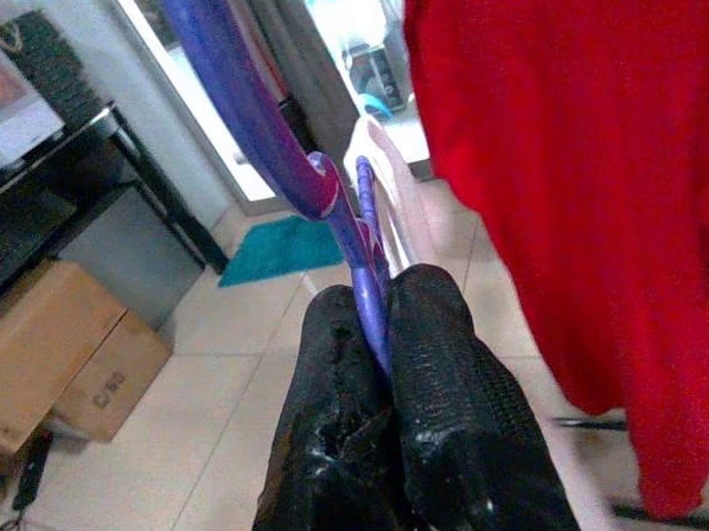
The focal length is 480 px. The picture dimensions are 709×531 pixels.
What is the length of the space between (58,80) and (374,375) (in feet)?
5.113

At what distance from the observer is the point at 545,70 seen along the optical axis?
0.303 m

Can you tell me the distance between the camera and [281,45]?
3.795 feet

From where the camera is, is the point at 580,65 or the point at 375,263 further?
the point at 580,65

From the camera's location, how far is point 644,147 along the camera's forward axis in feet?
0.874

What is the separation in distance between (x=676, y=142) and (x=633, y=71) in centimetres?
4.4

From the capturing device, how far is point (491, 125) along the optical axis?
37.7cm

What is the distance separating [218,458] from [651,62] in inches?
44.62

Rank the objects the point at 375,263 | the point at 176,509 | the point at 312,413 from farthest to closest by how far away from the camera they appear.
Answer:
1. the point at 176,509
2. the point at 375,263
3. the point at 312,413

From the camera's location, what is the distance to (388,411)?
0.217 feet

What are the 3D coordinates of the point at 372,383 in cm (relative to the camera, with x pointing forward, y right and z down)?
(6.8, 0.3, 1.7)

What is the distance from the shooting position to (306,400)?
0.065 m

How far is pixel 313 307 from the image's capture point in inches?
3.49

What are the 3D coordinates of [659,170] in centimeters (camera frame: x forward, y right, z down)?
(26.5, 17.1, -5.3)

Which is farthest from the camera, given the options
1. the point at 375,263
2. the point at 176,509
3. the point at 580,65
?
the point at 176,509

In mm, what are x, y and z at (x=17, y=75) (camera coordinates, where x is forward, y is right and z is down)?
(1140, -808, -456)

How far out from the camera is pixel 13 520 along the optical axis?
1.211 metres

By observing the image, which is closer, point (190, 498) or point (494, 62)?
point (494, 62)

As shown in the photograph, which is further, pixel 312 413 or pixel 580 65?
pixel 580 65

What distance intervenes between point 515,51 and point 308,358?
31.4 cm

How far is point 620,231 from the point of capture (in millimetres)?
308

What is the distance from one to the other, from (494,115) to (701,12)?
0.161m

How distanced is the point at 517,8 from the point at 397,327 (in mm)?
301
